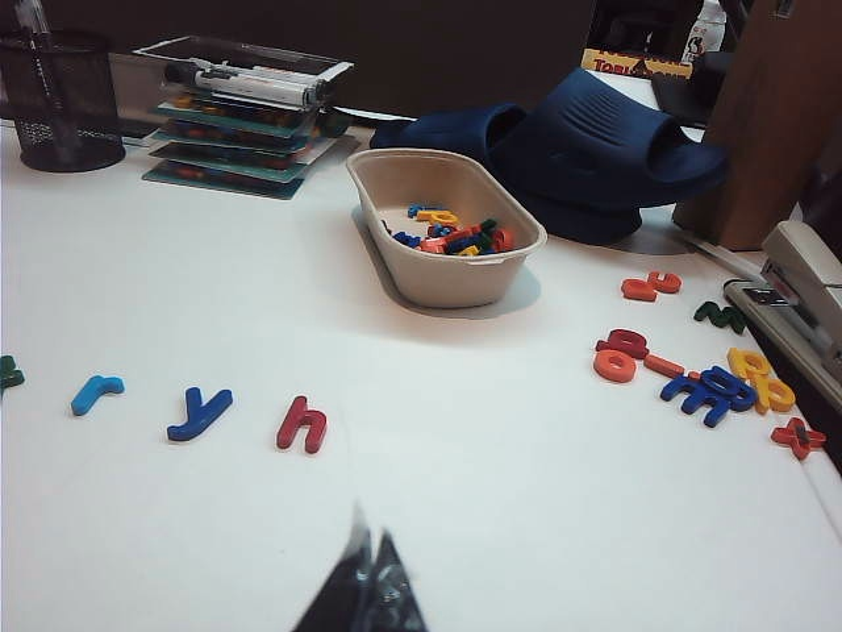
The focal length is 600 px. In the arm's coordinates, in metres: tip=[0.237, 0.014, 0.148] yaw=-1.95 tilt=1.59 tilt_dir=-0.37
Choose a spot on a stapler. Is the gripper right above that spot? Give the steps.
Stapler: pixel (796, 303)
Spot straight below the gripper: below the picture
Gap right in the picture ≈ 0.261 m
Gap up in the picture ≈ 0.297 m
Picture right, in the arm's axes = (cos(yaw), sin(yaw)) = (cos(-1.95), sin(-1.95)) = (-0.370, -0.929)
Picture up, in the arm's axes = (-sin(yaw), cos(yaw)) = (0.929, -0.370)
Move = gap right × picture right + gap up × picture up = 0.261 × (-0.370, -0.929) + 0.297 × (0.929, -0.370) = (0.179, -0.352) m
New position = tip + move = (0.237, 0.014) + (0.179, -0.352) = (0.416, -0.338) m
Length of the move = √(0.179² + (-0.352)²) = 0.395 m
Lined up (within 0.02 m)? 0.395 ≥ 0.02, so no
